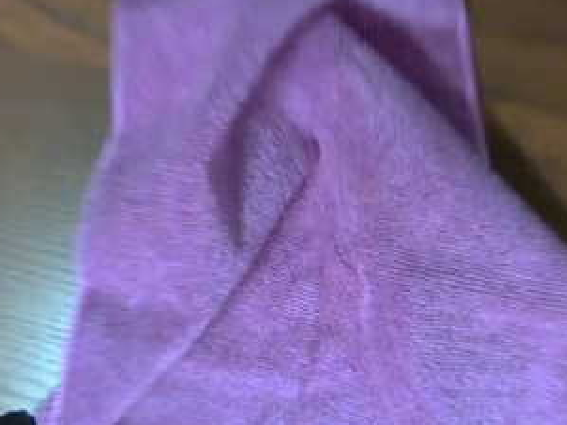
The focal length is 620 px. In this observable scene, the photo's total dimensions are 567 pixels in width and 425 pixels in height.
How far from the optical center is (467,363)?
230 mm

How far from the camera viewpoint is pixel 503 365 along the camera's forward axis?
0.762 feet

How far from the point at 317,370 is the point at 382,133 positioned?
103mm

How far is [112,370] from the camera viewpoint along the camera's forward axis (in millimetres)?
243

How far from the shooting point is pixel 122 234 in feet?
0.760

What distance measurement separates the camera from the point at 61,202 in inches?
10.46

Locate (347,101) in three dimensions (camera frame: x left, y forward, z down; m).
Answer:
(-0.023, 0.217, -0.038)

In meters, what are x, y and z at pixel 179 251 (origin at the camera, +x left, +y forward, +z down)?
(0.037, 0.221, 0.014)

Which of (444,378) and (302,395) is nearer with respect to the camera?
(444,378)

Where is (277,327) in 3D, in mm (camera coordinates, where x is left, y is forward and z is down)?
(2, 253, 48)

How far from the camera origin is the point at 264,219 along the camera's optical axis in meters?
0.230

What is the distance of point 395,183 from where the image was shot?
0.709ft

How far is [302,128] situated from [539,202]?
99 millimetres

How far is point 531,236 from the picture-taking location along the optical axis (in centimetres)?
21.9

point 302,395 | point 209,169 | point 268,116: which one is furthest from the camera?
point 302,395

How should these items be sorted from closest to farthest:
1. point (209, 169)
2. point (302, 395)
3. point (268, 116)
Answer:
1. point (209, 169)
2. point (268, 116)
3. point (302, 395)

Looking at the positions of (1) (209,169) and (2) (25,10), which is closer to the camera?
(1) (209,169)

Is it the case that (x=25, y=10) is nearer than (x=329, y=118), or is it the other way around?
(x=329, y=118)

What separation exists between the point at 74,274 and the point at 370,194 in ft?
0.444

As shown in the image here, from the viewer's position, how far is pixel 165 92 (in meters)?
0.234

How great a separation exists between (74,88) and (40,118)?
20mm

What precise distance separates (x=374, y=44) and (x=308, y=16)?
32 mm

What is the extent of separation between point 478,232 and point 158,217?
113 millimetres
